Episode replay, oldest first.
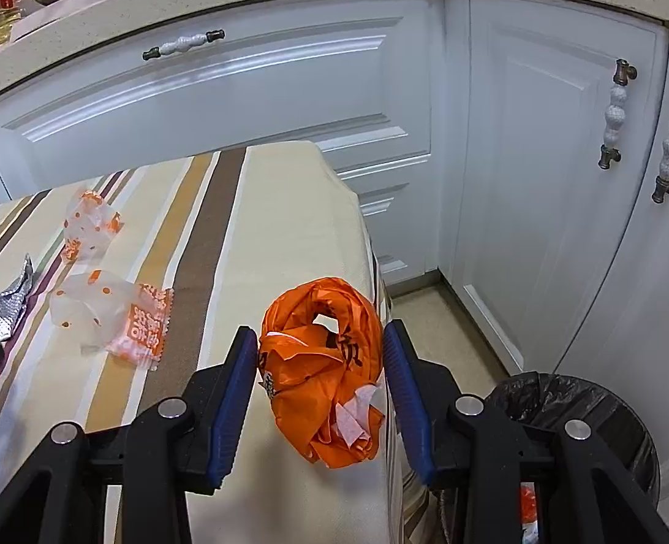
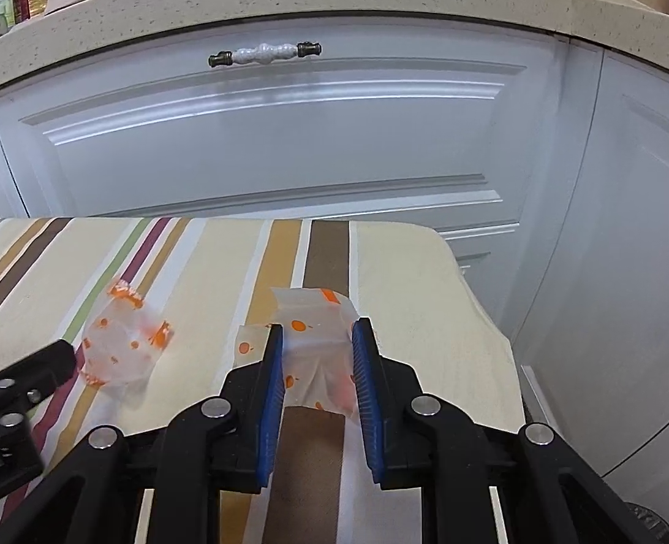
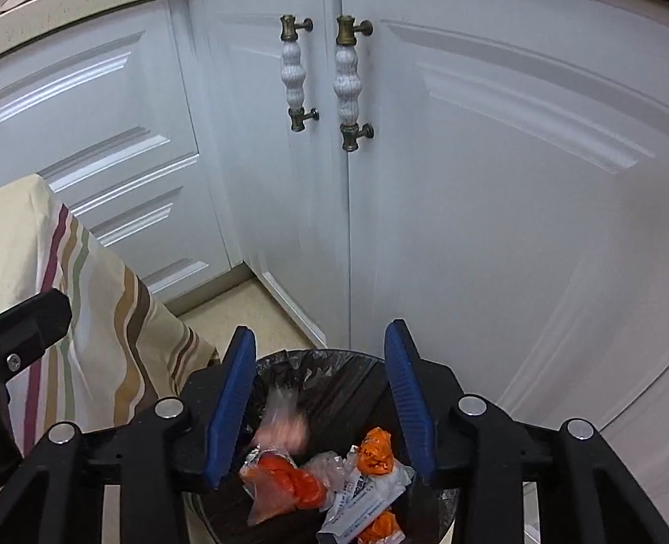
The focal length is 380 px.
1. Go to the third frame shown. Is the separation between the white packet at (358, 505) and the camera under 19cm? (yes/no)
No.
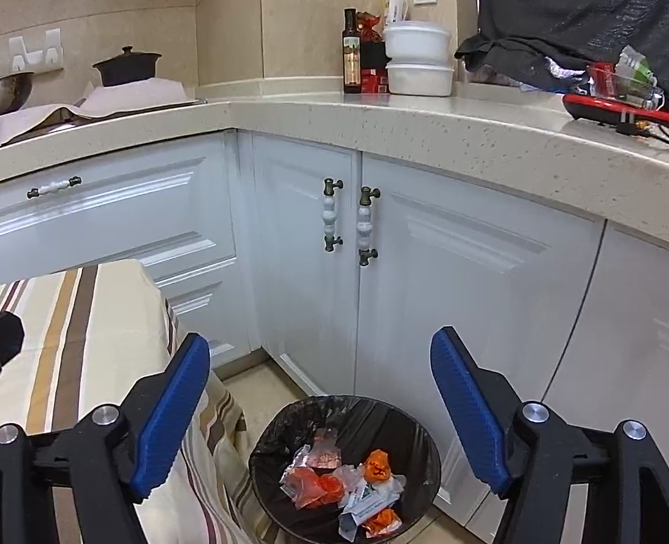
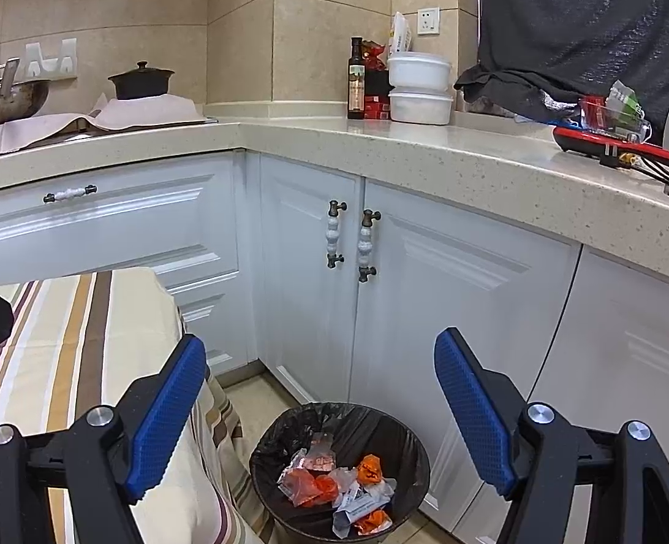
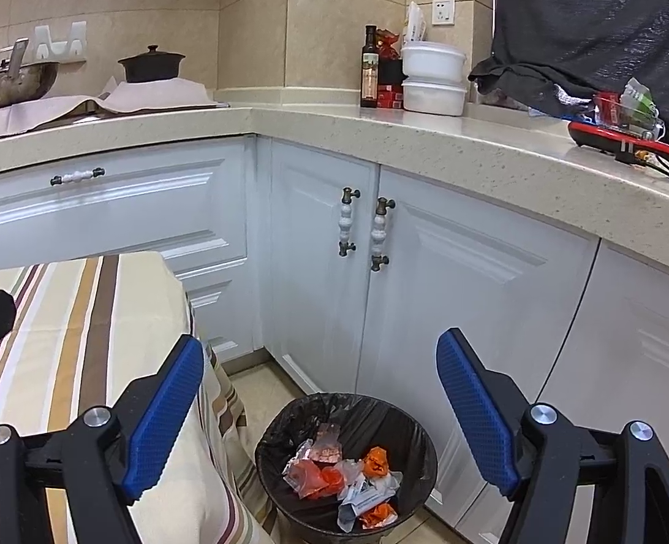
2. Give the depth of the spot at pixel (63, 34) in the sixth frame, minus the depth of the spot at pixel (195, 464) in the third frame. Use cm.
72.4cm.
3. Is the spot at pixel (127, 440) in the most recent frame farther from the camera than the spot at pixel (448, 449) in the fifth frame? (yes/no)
No.
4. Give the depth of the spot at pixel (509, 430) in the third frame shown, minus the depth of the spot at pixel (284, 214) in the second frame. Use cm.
-42.3cm.
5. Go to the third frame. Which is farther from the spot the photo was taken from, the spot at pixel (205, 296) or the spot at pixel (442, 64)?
The spot at pixel (205, 296).
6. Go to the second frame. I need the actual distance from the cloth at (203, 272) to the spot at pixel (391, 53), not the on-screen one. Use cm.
Around 31.6cm.
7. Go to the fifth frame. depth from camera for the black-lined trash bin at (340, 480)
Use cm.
Around 54.3cm.
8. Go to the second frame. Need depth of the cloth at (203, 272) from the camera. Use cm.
Around 25.7cm.
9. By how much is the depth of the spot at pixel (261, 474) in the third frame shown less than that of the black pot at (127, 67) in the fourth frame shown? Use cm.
39.6cm.
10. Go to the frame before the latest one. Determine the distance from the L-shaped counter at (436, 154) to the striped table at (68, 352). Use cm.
Around 50.6cm.
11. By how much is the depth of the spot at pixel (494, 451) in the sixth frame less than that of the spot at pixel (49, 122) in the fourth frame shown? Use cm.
46.9cm.
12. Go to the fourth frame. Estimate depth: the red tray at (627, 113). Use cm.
Around 37.2cm.
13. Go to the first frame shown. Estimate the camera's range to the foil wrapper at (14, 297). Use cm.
Around 21.4cm.
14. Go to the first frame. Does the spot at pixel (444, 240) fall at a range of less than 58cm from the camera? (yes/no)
No.
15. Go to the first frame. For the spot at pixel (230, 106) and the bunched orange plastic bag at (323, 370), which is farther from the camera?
The spot at pixel (230, 106).
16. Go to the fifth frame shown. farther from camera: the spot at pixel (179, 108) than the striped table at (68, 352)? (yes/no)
Yes.
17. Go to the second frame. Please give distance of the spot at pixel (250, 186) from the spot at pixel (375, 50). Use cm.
Around 22.5cm.
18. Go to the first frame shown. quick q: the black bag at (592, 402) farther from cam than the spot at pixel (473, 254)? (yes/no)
No.
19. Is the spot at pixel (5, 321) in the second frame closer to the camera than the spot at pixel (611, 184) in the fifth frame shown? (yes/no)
Yes.
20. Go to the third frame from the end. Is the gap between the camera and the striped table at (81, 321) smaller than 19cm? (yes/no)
No.
